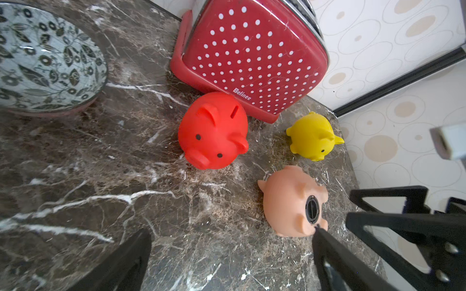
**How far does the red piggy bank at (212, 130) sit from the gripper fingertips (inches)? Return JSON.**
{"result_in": 5.3}

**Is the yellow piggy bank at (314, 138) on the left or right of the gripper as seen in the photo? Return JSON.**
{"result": "right"}

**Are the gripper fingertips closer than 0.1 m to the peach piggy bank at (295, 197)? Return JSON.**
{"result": false}

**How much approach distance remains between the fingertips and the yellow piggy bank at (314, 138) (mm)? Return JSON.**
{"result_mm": 305}

